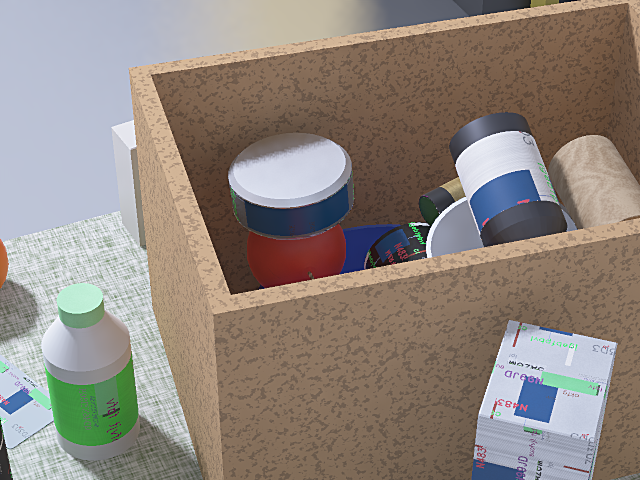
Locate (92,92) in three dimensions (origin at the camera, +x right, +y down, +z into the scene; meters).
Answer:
(-0.418, -0.271, 2.562)

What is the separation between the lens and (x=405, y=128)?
1035 millimetres

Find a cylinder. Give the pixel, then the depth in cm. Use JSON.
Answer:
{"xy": [594, 182], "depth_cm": 89.1}

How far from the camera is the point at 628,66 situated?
103.8cm

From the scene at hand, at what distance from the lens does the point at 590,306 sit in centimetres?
84.0

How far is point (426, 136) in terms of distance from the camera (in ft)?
3.428

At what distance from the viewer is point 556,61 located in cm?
103.6

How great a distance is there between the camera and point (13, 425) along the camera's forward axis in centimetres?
99.2

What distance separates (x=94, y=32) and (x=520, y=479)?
2110mm

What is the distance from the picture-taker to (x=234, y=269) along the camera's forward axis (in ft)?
3.518

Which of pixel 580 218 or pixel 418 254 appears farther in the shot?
pixel 418 254

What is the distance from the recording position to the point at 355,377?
82.0 cm

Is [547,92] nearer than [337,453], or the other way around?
[337,453]

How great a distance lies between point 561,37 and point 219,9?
184.1 centimetres

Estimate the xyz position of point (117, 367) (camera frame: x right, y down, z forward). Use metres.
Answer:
(-0.134, 0.085, 0.925)

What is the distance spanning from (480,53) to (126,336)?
32.6 centimetres

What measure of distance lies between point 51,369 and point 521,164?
1.101ft

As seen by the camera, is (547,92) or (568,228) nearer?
(568,228)
